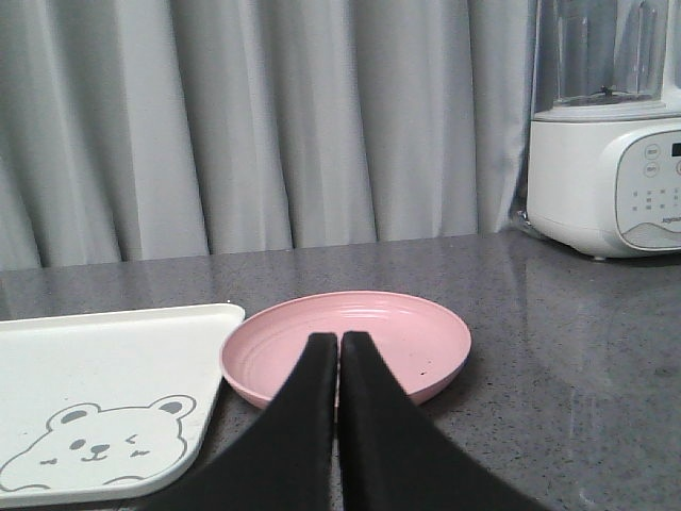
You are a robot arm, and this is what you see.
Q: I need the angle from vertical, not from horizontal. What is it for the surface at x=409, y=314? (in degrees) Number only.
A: 51
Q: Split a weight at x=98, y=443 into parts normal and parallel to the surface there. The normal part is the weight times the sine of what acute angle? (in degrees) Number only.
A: 89
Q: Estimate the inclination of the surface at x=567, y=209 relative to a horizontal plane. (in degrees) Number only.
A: 89
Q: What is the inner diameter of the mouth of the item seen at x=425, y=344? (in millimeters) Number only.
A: 184
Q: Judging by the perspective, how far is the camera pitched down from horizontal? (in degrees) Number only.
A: 16
